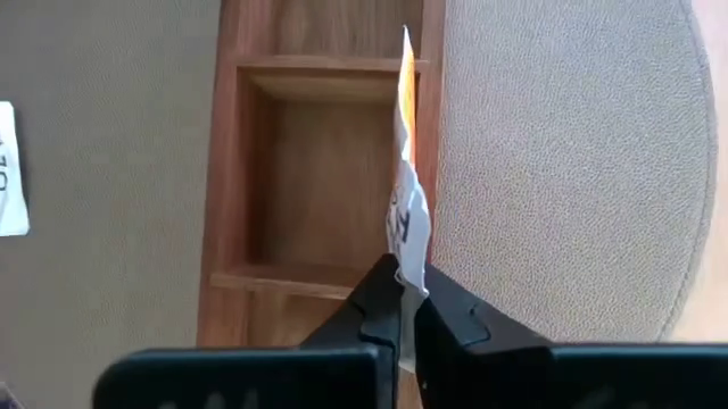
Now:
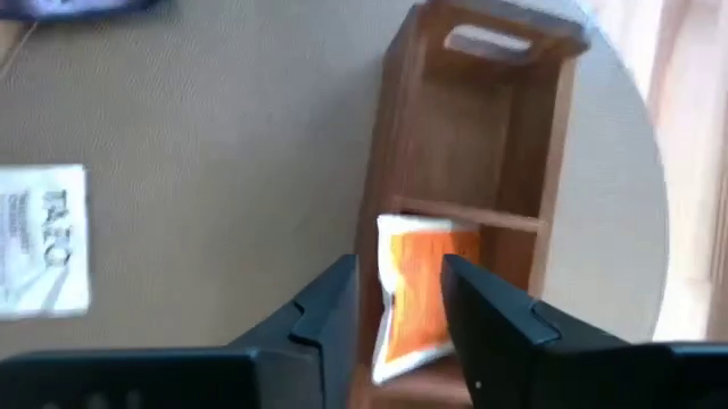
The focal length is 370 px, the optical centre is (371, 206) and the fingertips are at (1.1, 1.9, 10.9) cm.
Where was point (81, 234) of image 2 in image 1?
[16, 161]
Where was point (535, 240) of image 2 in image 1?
[418, 83]
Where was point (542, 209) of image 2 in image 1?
[423, 43]
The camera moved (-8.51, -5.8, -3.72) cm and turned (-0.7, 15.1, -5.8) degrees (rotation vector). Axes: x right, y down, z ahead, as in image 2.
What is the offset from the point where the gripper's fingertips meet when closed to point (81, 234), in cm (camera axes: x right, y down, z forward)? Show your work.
Same point in image 1: (16, 161)
Lens distortion: small
With the camera's turn undone = (16, 161) rotated by (0.7, -15.1, 5.8) degrees = (-233, 82)
Parallax in x = -233 - 81 = -314 px
Pixels from centre = -233 - 371 = -604 px
Depth = (focal length · move right - pixels from centre · move ahead) / parallax = (370 · (-8.51) - (-604) · (-3.72)) / (-314) = (-3148.7 - 2246.88) / (-314) = -5395.58 / (-314) = 17.2 cm
Right of the camera ≈ -13.7 cm
Down from the camera ≈ 1.3 cm
From the fingertips = (right, down, depth) - fingertips = (-13.7, 1.3, 17.2) - (1.1, 1.9, 10.9) = (-14.8, -0.6, 6.3) cm
Between the fingers? no
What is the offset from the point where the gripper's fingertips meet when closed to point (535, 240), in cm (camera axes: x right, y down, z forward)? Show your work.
Same point in image 1: (418, 83)
Lens distortion: small
With the camera's turn undone = (418, 83) rotated by (0.7, -15.1, 5.8) degrees = (333, 79)
Parallax in x = 333 - 535 = -202 px
Pixels from centre = 333 - 371 = -38 px
Depth = (focal length · move right - pixels from centre · move ahead) / parallax = (370 · (-8.51) - (-38) · (-3.72)) / (-202) = (-3148.7 - 141.36) / (-202) = -3290.06 / (-202) = 16.3 cm
Right of the camera = (x - centre x) · depth / focal length = (535 - 371) · 16.3 / 370 = 7.2 cm
Down from the camera = (y - centre y) · depth / focal length = (240 - 206) · 16.3 / 370 = 1.5 cm
From the fingertips = (right, down, depth) - fingertips = (7.2, 1.5, 16.3) - (1.1, 1.9, 10.9) = (6.1, -0.4, 5.4) cm
Between the fingers? no
